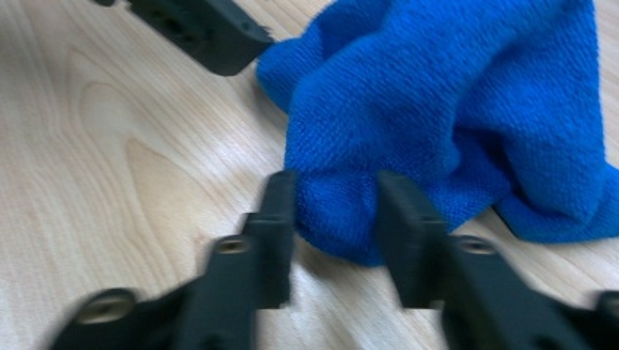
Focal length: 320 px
What's the range from the camera to the surface at [82, 89], in inches? Leave out the unit.
5.9
Tell me by how much the surface at [172, 166] is farther from the camera than the surface at [391, 231]. Report lengths in inches. Leave out the unit.
2.0
How much farther from the viewer is the surface at [485, 158] than the surface at [419, 253], in inches? Leave out the unit.
2.3
The surface at [206, 86] is how far from the camera, in inches? Leave out the unit.
6.4
If I'm looking through this camera, how far away is the surface at [402, 94], in inches? Leave out the unit.
3.8
For the log: distance between the surface at [206, 86] and the surface at [419, 253], in inches? Leave out the unit.
5.3
How far does the surface at [485, 158] sit from the surface at [391, 231], in inches? Leave out the unit.
2.8
Work out how far the surface at [172, 166] is from the surface at [402, 94]. Report lengths in inches. Leave out the unit.
3.8
